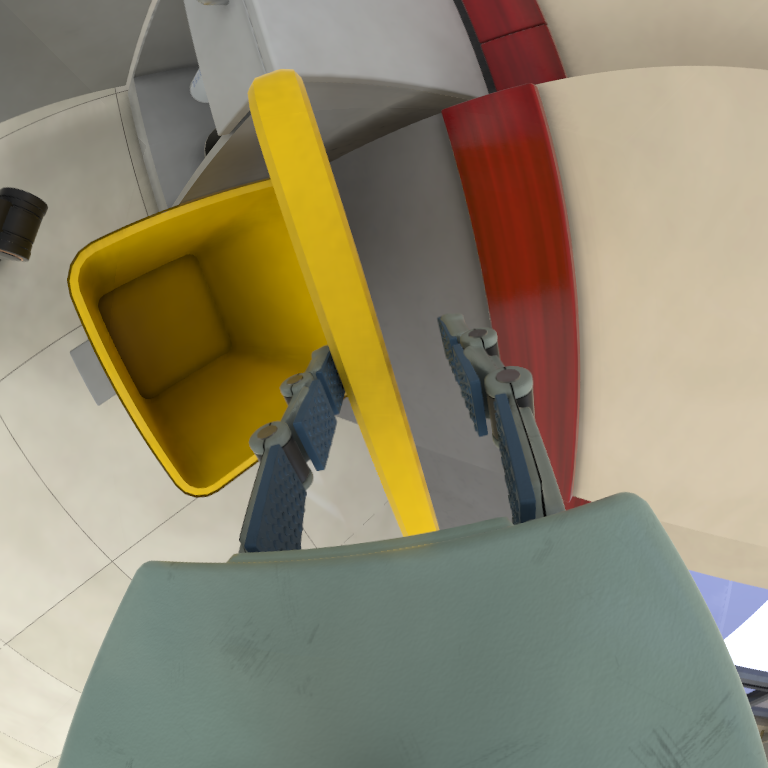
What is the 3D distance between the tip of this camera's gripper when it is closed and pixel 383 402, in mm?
18

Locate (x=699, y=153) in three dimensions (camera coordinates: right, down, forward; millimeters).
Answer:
(336, -246, 206)

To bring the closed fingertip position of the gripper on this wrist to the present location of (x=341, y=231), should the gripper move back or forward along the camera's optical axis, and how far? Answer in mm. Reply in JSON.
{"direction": "back", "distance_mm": 35}

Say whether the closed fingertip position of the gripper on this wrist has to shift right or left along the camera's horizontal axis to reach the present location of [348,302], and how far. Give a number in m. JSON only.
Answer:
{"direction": "left", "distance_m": 0.019}

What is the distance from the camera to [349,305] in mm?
147

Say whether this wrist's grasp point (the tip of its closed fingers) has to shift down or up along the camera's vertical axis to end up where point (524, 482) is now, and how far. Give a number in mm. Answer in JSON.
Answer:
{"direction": "down", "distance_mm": 30}

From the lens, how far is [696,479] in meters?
0.383

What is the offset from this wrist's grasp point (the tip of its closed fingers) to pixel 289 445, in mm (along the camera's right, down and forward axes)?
(-37, 30, -50)

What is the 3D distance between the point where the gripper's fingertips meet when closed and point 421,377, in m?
0.565

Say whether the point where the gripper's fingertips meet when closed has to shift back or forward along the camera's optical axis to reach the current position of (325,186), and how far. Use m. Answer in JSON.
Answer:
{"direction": "back", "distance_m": 0.045}

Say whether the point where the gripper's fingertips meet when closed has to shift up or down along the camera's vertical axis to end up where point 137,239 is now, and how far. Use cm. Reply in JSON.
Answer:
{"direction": "up", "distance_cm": 15.5}

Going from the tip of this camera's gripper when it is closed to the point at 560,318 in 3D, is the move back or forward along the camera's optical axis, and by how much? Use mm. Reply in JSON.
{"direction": "forward", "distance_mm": 259}

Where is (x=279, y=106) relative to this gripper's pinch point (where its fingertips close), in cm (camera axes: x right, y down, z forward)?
(-4.6, -10.4, -6.3)

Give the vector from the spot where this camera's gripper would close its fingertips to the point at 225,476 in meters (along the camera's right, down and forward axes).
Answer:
(-0.199, 0.122, 0.224)

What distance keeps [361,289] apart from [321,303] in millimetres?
18

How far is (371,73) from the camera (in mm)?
298

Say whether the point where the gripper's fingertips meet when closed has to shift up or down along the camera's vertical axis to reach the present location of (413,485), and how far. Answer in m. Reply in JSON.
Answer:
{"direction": "down", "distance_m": 0.067}

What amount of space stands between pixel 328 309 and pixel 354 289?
1.4 centimetres

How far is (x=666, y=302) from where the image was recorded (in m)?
0.326

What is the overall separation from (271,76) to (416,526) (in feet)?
0.852
